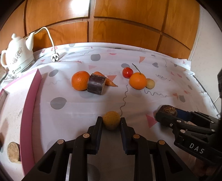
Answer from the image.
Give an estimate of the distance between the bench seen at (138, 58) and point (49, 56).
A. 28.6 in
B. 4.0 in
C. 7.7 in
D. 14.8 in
D
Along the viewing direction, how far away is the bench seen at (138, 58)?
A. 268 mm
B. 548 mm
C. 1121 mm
A
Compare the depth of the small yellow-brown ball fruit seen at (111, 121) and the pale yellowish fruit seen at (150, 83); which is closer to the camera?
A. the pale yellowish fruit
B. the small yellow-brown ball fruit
B
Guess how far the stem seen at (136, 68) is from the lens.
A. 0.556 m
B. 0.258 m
B
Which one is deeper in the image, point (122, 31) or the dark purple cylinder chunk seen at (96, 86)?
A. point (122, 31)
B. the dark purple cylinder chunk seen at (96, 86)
A
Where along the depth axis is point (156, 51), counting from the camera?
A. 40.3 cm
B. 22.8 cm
A
